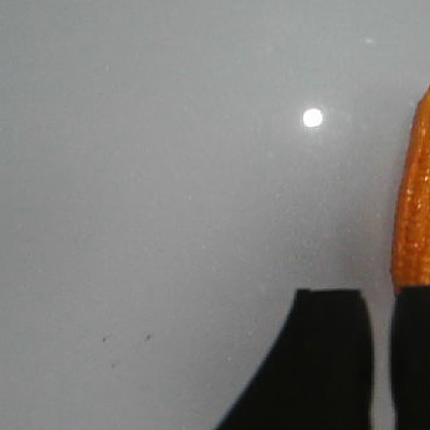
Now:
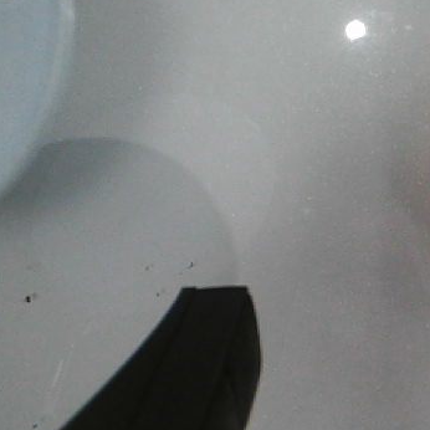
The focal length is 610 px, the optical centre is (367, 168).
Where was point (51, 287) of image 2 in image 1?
[6, 357]
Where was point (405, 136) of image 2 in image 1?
[358, 222]
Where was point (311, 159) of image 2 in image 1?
[270, 240]
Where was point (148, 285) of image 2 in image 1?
[104, 357]
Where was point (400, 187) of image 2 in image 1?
[352, 268]
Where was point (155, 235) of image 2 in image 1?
[115, 308]
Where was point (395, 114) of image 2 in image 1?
[350, 202]
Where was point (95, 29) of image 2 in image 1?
[73, 111]
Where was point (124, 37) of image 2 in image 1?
[101, 121]
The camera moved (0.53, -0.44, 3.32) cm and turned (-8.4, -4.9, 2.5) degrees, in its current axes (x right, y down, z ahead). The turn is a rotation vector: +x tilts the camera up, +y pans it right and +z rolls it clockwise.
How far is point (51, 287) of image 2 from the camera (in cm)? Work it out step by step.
Match in image 1: (6, 357)
Lens distortion: small
Without the rotation = (6, 357) rotated by (8.4, 4.9, -2.5) degrees = (90, 270)
Shift in x = 90 - 51 = 39 px
Pixels from centre = 90 - 367 = -277 px
Depth = (focal length × move right - pixels from centre × move ahead) / shift = (610 × 0.53 - (-277) × 3.32) / 39 = (323.3 - (-919.64)) / 39 = 1242.94 / 39 = 31.9 cm
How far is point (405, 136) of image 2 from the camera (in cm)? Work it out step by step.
Match in image 1: (358, 222)
Lens distortion: small
Without the rotation = (358, 222) rotated by (8.4, 4.9, -2.5) degrees = (411, 132)
Shift in x = 411 - 405 = 6 px, too small to triangulate
Depth ≈ 31.9 cm
